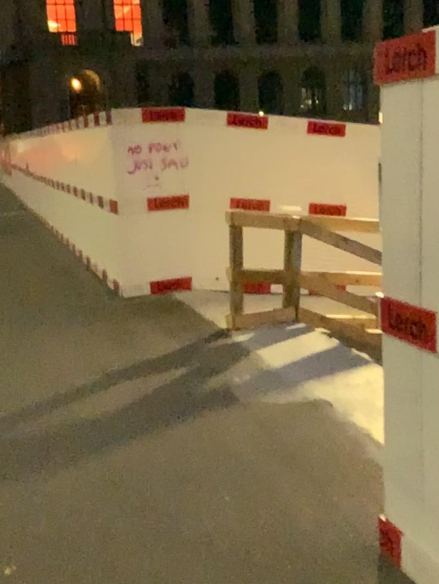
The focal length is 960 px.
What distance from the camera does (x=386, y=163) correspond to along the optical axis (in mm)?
3591

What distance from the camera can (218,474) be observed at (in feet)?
16.3

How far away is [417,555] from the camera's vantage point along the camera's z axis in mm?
3653

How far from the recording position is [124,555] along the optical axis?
416 cm

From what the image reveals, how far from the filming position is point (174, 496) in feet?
15.5

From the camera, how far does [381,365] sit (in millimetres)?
3847

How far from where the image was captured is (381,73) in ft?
11.5

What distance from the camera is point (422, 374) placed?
11.8ft

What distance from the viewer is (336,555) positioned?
4.03 meters
